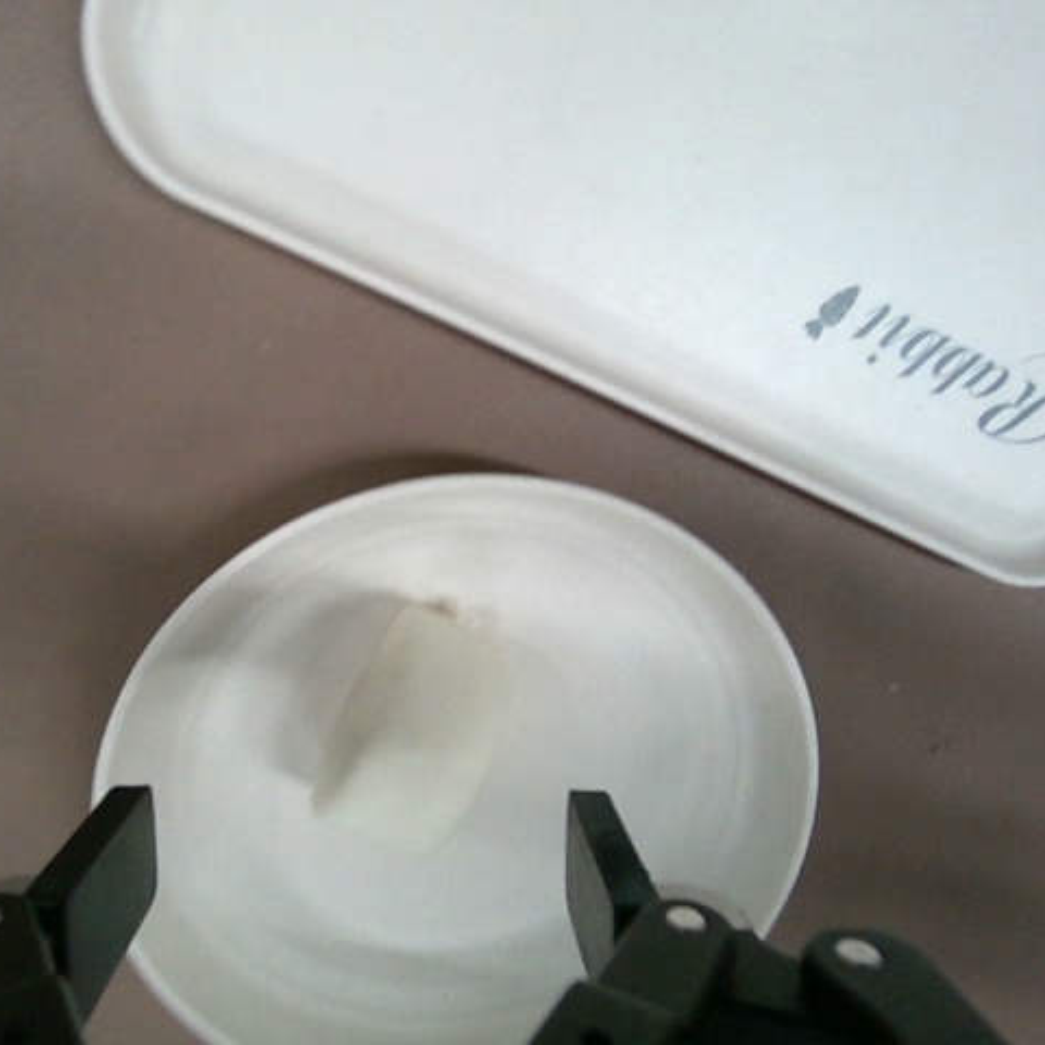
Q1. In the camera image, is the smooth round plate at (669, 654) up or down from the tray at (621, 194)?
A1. down

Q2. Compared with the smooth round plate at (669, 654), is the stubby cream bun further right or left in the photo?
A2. left

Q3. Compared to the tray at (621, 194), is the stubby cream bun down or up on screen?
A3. down

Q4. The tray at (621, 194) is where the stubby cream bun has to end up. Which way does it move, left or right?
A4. right

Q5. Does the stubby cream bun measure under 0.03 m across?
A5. no

